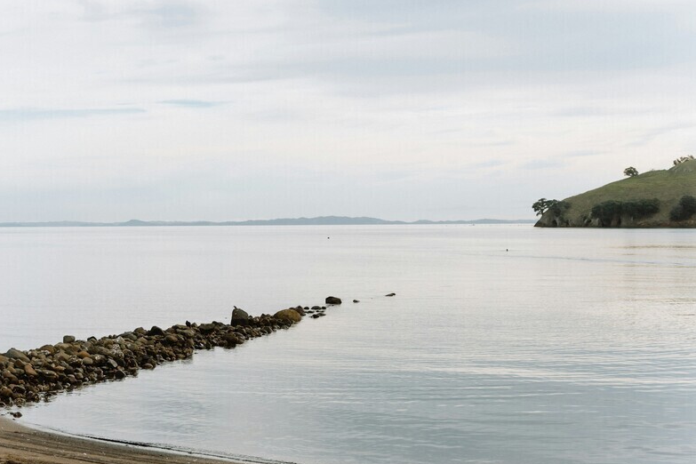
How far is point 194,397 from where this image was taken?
18.8 meters

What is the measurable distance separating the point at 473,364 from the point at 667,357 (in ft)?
22.0

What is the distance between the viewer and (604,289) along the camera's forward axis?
51602mm

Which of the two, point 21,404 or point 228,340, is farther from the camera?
point 228,340

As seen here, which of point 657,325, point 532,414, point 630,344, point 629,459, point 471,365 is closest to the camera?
point 629,459

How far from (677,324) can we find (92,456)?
27923 mm

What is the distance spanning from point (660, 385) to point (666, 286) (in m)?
35.3

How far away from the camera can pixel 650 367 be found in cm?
2314

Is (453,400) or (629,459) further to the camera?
(453,400)

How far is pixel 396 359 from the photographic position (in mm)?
24533

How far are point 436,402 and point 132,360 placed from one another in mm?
10575

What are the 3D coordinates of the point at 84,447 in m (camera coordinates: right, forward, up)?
(-4.90, 13.66, -4.02)

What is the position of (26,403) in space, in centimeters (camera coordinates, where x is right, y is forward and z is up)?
(-781, 1779, -415)

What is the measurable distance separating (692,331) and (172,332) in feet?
69.1

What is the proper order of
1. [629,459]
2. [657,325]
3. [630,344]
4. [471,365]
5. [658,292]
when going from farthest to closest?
1. [658,292]
2. [657,325]
3. [630,344]
4. [471,365]
5. [629,459]

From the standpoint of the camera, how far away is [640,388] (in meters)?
19.9

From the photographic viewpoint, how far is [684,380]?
21128mm

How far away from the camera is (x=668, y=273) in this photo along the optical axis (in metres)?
65.8

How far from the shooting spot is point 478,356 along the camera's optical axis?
25.0 m

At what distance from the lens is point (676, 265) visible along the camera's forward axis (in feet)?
250

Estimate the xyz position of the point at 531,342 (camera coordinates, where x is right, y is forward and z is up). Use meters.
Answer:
(6.84, 28.23, -4.15)

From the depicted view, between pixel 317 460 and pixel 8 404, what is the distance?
28.7 feet

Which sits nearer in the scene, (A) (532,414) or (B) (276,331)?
(A) (532,414)
